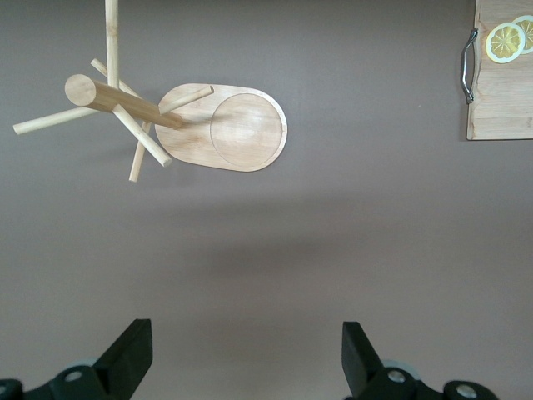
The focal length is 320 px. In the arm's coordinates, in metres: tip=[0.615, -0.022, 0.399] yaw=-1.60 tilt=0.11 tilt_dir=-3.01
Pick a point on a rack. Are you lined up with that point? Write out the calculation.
Rack: pixel (241, 128)
Spot straight below the gripper: (258, 193)
Gap right in the image ~ -0.025 m
Gap up in the image ~ 0.110 m
Image right, in the arm's axes = (cos(yaw), sin(yaw)) = (cos(-1.60), sin(-1.60)) = (-0.029, -1.000)
Image up, in the arm's axes = (-sin(yaw), cos(yaw)) = (1.000, -0.029)
Move = gap right * image right + gap up * image up = -0.025 * (-0.029, -1.000) + 0.110 * (1.000, -0.029) = (0.111, 0.022) m
Goal = tip + move = (0.615, -0.022) + (0.111, 0.022) = (0.726, 0.000) m
Distance to move = sqrt(0.111**2 + 0.022**2) = 0.113 m
Lined up (within 0.02 m)? 0.113 >= 0.02, so no
